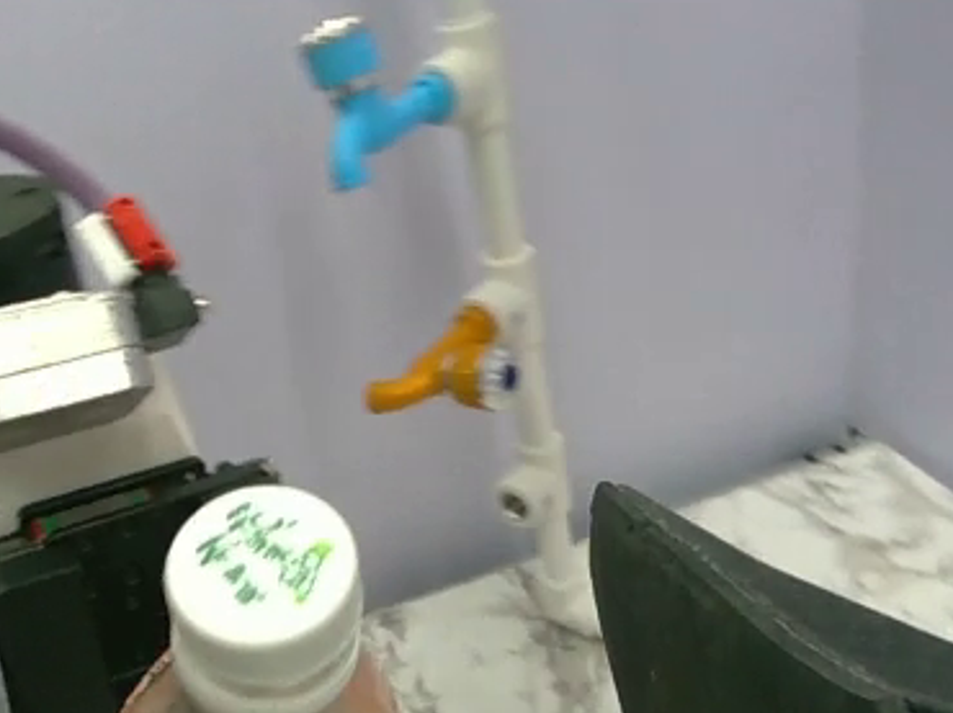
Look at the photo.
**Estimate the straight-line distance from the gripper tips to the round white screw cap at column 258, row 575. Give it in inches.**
0.6

